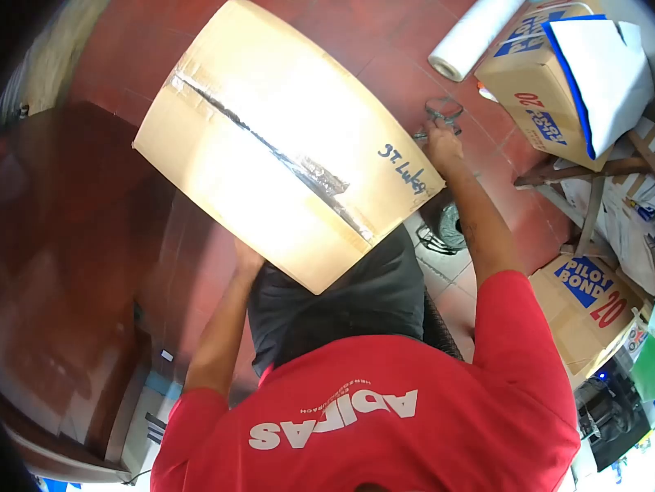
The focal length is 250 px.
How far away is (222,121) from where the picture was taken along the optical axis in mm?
304

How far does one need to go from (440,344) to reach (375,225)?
0.38 metres

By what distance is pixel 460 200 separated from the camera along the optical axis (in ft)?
1.21

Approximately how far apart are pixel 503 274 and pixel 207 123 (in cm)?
44.4

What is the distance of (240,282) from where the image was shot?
446mm

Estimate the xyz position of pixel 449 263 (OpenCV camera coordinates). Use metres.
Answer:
(0.384, 0.053, 0.725)

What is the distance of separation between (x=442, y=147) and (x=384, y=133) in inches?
7.75

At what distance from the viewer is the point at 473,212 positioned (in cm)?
33.1

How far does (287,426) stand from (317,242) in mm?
269

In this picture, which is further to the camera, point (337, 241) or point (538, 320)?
point (337, 241)

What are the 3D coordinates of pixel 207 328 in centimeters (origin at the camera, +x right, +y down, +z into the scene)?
(-21.3, 14.0, 38.7)

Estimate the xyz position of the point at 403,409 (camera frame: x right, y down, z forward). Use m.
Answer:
(0.070, 0.157, 0.196)

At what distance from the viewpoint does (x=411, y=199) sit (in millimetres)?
353

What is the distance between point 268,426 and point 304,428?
0.04m

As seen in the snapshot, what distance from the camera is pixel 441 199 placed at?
0.52 meters

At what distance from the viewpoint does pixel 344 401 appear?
21.2 centimetres

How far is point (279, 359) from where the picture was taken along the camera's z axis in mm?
410

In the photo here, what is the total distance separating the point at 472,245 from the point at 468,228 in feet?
0.09

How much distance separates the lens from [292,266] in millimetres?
416
